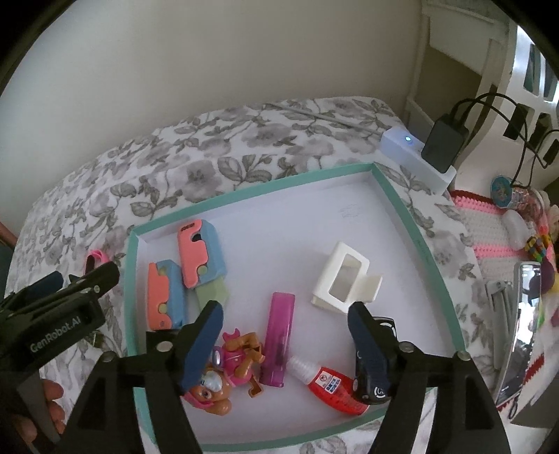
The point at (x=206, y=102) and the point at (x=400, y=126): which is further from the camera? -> The point at (x=206, y=102).
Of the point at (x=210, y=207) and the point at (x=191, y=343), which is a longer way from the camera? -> The point at (x=210, y=207).
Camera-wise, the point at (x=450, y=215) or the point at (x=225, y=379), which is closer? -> The point at (x=225, y=379).
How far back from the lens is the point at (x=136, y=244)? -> 8 in.
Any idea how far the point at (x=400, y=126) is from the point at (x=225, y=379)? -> 17 in.
